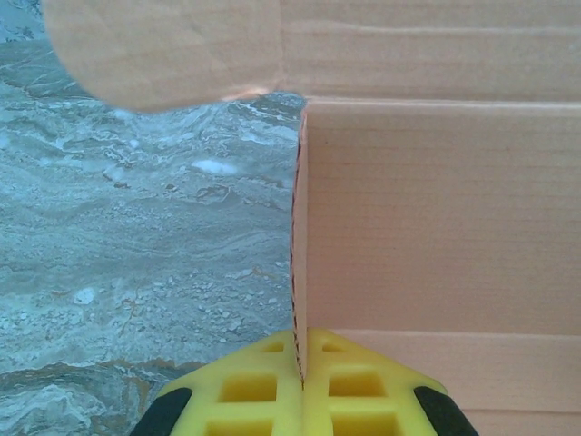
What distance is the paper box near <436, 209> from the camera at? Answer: 0.094 m
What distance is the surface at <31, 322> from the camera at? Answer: 0.178 m
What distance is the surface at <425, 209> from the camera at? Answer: 0.094 m
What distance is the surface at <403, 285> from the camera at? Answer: 0.114 m
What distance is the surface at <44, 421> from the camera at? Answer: 0.150 m
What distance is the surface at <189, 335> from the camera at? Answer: 0.174 m
